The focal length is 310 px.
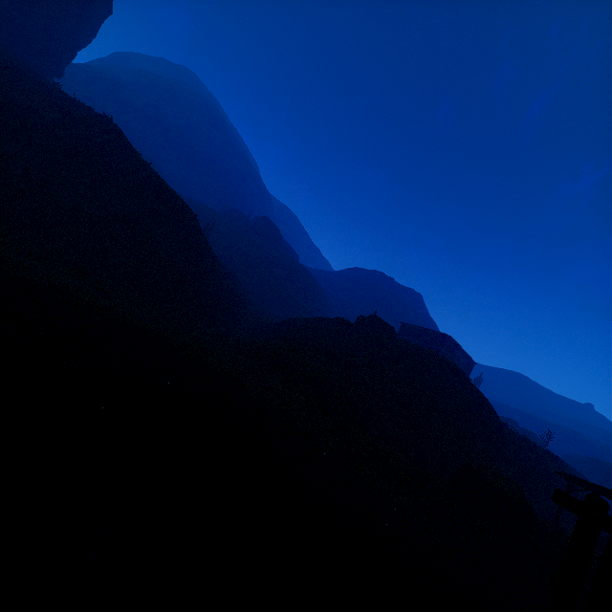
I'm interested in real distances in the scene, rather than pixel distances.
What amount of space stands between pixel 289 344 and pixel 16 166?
841 inches

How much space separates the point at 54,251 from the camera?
17.3 m

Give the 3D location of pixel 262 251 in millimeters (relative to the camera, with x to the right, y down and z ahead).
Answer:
(-8807, -11129, 61938)

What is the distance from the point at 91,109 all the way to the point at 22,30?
73.2 feet

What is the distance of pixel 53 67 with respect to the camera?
42125 mm

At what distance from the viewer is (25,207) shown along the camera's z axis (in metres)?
18.8

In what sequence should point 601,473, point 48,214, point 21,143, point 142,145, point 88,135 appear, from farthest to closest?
point 142,145
point 601,473
point 88,135
point 21,143
point 48,214

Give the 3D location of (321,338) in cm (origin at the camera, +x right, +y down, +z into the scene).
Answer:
(142, 296, 2750)

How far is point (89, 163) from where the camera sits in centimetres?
2452

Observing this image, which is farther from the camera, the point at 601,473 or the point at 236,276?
the point at 601,473

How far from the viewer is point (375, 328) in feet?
109

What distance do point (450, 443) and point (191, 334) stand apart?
18734 mm

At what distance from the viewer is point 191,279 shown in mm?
26516

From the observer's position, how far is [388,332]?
107 ft

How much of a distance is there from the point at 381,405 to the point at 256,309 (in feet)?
88.9

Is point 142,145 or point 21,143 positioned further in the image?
point 142,145

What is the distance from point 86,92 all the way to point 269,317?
7180 centimetres

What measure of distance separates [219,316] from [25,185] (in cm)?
1573

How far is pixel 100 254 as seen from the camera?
20.8m

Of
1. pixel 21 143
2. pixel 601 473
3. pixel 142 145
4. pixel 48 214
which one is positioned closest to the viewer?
pixel 48 214

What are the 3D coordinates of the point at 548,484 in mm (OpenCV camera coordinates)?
(19334, 14224, 24406)

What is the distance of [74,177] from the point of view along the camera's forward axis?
71.6 feet

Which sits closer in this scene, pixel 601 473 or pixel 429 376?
pixel 429 376
